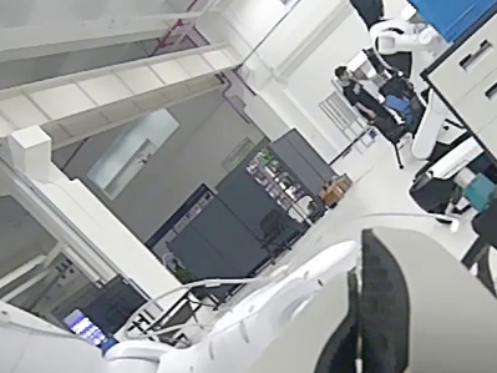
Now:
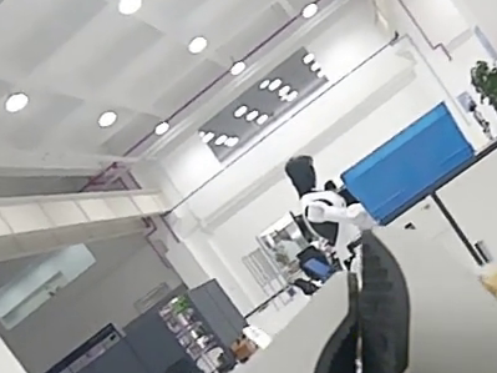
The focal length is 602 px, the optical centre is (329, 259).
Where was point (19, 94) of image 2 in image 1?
out of view
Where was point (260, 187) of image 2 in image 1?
[329, 26]
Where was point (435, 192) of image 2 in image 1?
out of view
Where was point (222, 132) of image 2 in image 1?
out of view
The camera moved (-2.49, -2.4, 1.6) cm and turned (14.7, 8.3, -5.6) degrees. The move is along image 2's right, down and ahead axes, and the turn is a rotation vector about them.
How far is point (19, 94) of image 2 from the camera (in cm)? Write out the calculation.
In image 1: out of view, so can't triangulate
Estimated depth ≈ 483.3 cm
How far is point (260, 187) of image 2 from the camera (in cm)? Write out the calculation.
In image 1: (329, 26)
Lens distortion: small
With the camera's turn undone = (329, 26) rotated by (-14.7, -8.3, 5.6) degrees = (258, 187)
Shift in x = 258 - 260 = -2 px, too small to triangulate
Estimated depth ≈ 625.7 cm
